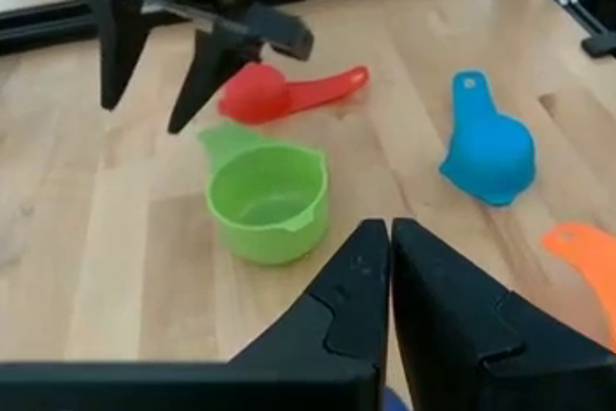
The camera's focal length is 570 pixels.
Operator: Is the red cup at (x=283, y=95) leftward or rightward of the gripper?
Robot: left
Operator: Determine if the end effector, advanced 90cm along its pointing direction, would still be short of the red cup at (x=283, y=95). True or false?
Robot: false
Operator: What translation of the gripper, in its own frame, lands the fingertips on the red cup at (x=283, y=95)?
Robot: 5.9cm to the left, 6.6cm down, 39.0cm forward
